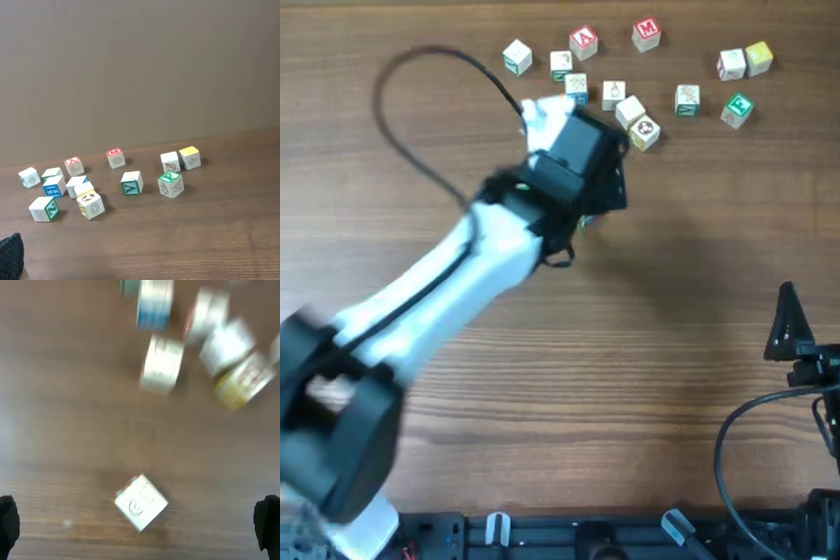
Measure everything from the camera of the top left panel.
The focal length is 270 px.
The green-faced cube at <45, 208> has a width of 0.04 m.
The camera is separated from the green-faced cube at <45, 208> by 0.44 m.
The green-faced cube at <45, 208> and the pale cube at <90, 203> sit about 0.08 m from each other.
